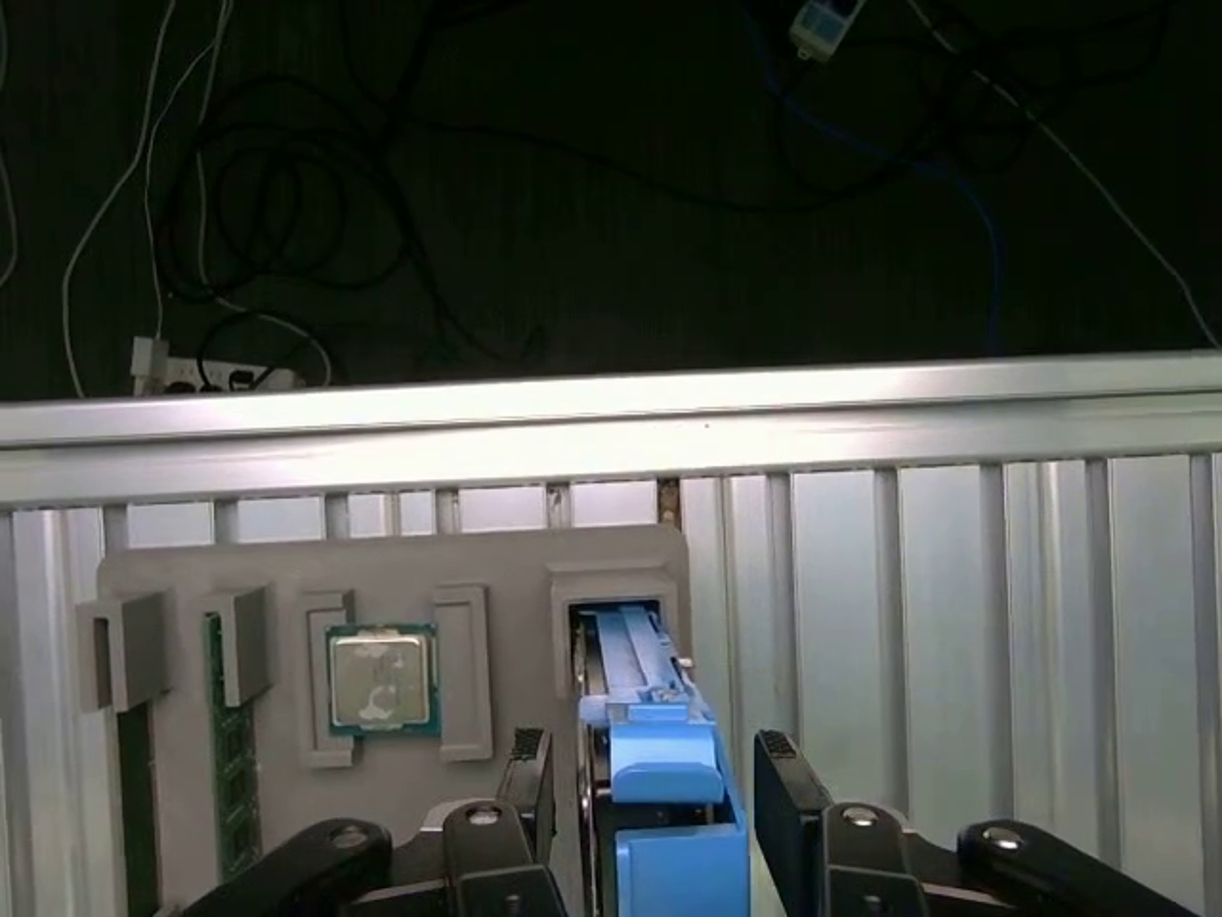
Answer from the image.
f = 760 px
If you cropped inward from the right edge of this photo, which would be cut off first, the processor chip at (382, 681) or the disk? the disk
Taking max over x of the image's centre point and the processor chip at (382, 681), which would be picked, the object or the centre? the centre
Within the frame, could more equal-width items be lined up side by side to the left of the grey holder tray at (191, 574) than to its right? no
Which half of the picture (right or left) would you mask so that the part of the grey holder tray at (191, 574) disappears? left
